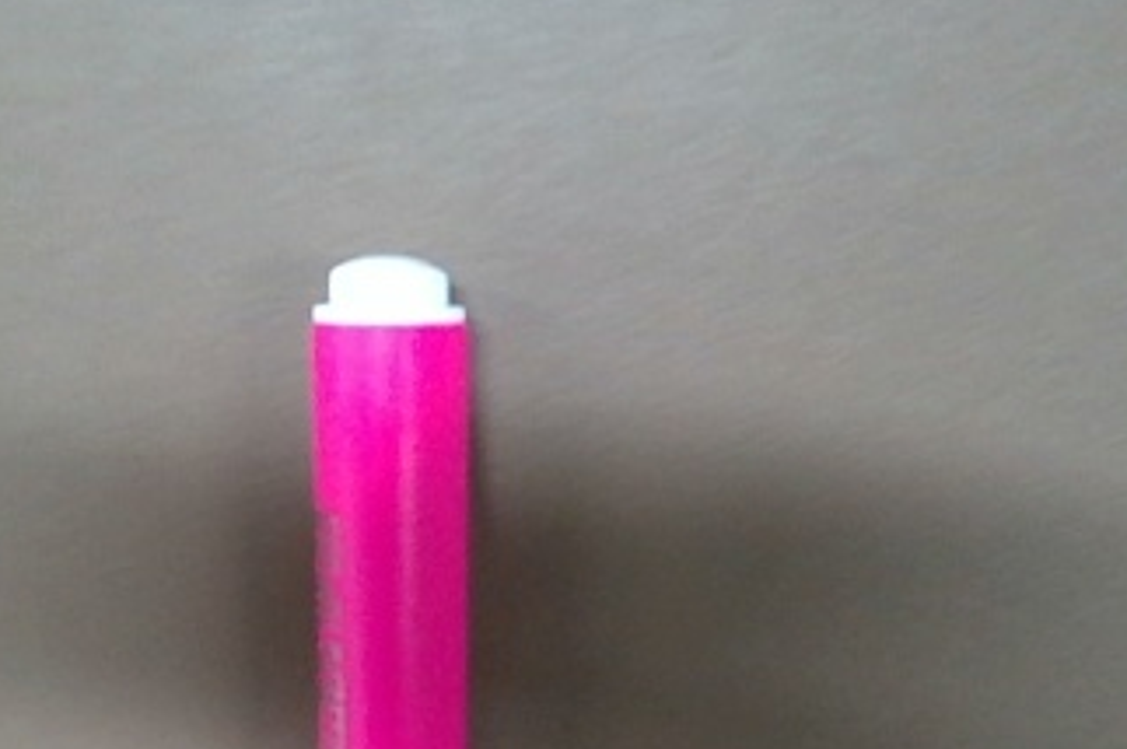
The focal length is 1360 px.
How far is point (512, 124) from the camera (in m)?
0.134
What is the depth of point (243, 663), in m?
0.148
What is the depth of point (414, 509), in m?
0.128
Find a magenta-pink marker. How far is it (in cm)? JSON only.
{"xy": [390, 341], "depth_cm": 12.4}
